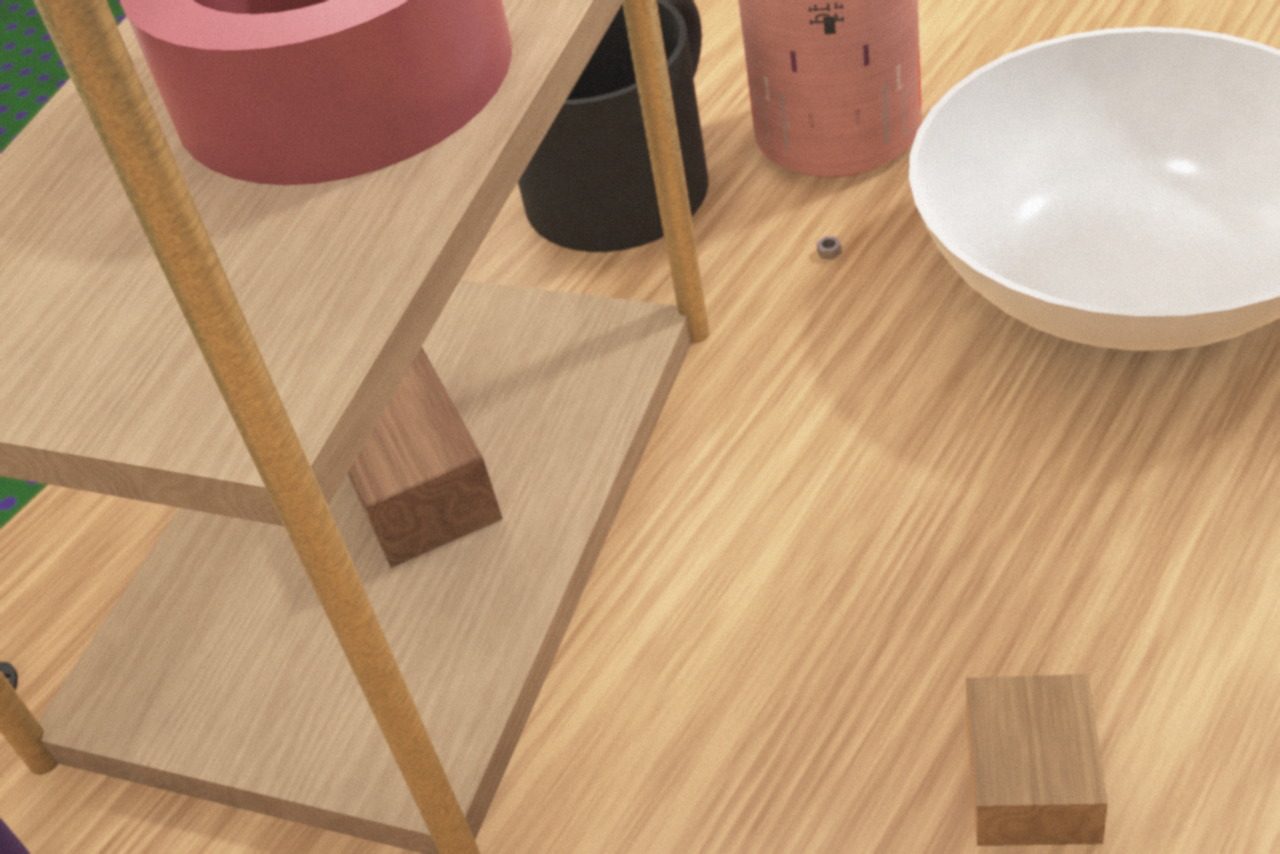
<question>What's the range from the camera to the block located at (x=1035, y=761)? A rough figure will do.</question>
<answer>The distance between the lens and the block located at (x=1035, y=761) is 50cm.</answer>
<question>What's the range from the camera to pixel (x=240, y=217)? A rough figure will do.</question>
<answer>The distance between the lens and pixel (x=240, y=217) is 48cm.</answer>
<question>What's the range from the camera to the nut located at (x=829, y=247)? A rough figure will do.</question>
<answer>The distance between the lens and the nut located at (x=829, y=247) is 72cm.</answer>
